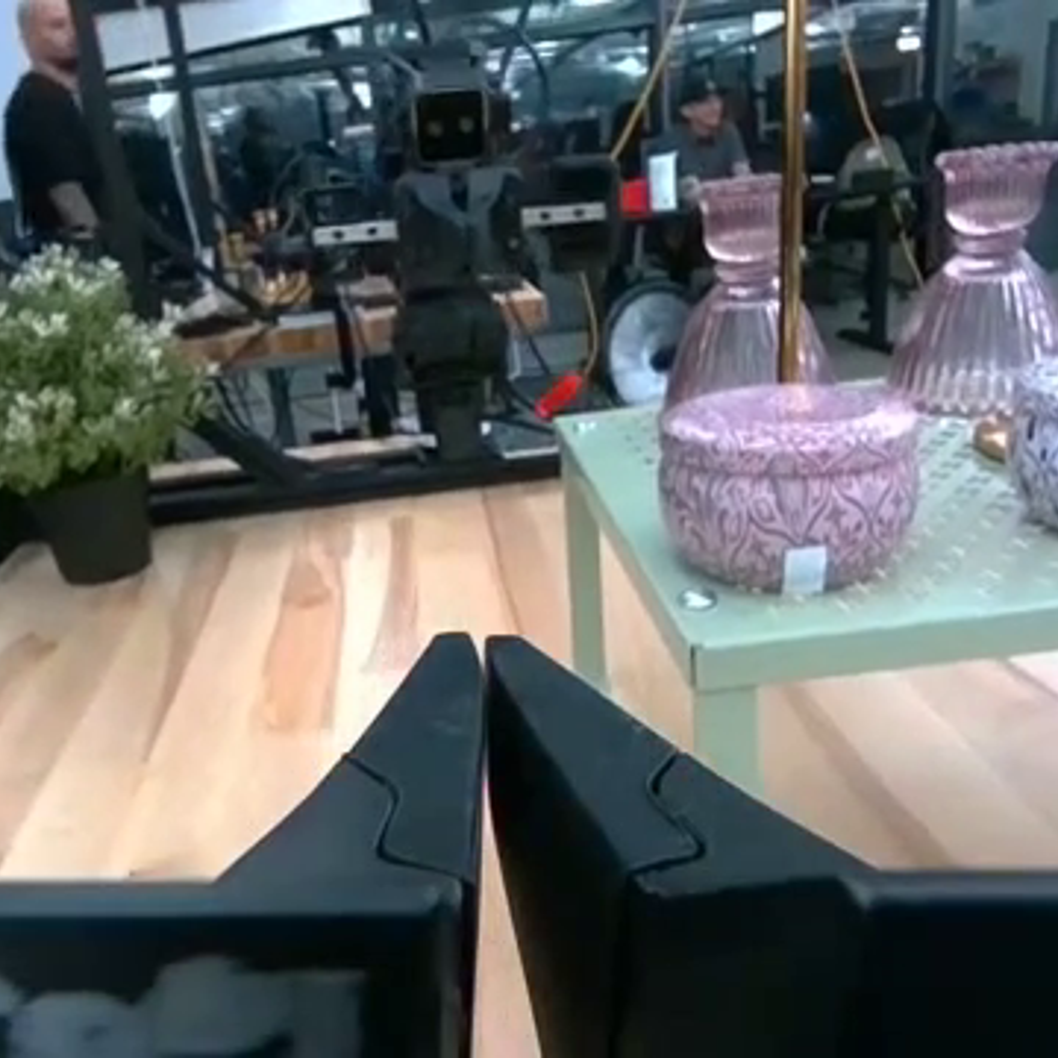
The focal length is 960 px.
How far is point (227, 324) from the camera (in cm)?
171.9
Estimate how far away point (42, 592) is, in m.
0.66
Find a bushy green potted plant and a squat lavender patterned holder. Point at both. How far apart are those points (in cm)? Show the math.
Bushy green potted plant: at (63, 398), depth ≈ 57.2 cm
Squat lavender patterned holder: at (786, 456), depth ≈ 21.6 cm
Gap across the image ≈ 29.6 cm
Depth gap = 57.2 − 21.6 = 35.6 cm
Straight-line distance = √(gap across the image² + depth gap²) = √(29.6² + 35.6²) = 46.3 cm
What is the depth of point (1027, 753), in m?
0.37
